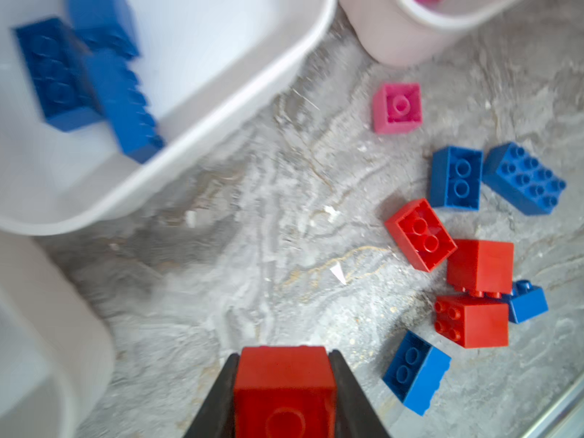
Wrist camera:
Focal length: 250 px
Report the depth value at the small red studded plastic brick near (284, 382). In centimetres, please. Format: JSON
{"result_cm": 7.2}

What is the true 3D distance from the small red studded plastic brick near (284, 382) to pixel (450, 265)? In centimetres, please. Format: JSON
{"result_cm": 21.2}

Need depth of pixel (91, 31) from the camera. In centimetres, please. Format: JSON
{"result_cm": 16.1}

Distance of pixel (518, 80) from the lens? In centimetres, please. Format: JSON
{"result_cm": 24.7}

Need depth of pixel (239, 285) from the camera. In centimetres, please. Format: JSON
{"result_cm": 20.2}

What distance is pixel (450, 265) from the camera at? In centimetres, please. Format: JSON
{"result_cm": 22.6}

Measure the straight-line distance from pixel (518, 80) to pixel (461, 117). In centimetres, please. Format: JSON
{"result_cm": 7.1}

